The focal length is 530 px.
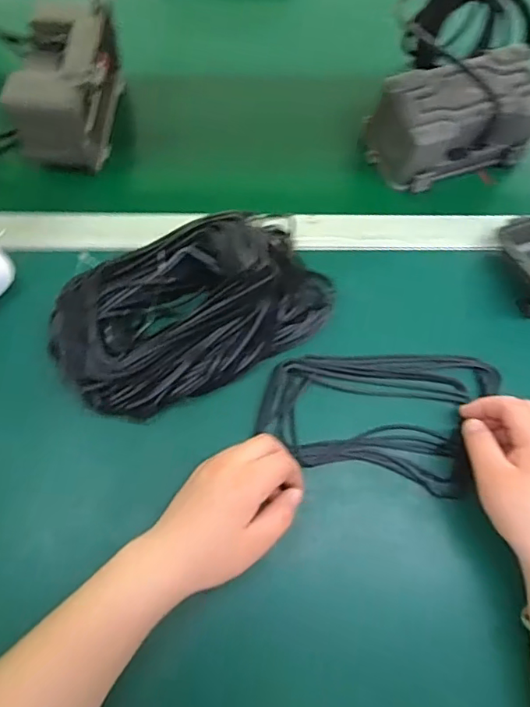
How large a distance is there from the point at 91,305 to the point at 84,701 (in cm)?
27.4

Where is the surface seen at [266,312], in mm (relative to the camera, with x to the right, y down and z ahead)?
(0, -37, 461)

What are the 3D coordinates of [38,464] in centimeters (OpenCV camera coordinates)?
(-19.0, 9.0, 44.8)

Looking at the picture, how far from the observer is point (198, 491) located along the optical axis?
383 millimetres

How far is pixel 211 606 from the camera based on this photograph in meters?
0.416

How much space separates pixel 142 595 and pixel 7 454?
172 millimetres

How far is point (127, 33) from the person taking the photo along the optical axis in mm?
754

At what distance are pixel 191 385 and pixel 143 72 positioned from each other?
1.949 feet

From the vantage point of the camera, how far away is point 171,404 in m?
0.464

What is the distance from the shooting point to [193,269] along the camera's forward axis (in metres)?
0.482

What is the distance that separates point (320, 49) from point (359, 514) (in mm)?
724

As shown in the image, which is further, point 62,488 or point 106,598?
point 62,488

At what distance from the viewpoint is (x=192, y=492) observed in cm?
38.8

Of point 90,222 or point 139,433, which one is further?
point 90,222

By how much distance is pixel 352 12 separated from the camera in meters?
0.787

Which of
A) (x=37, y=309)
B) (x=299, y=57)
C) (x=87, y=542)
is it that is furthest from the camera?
(x=299, y=57)

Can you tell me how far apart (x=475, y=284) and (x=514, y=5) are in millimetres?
336

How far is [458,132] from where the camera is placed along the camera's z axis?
527 mm

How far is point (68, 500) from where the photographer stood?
1.448 ft

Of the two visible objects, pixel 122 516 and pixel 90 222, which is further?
pixel 90 222

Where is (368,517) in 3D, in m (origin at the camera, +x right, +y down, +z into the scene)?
(0.082, 0.129, 0.456)

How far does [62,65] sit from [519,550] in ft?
1.869

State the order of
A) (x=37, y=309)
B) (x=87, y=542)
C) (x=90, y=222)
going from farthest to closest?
(x=90, y=222) → (x=37, y=309) → (x=87, y=542)
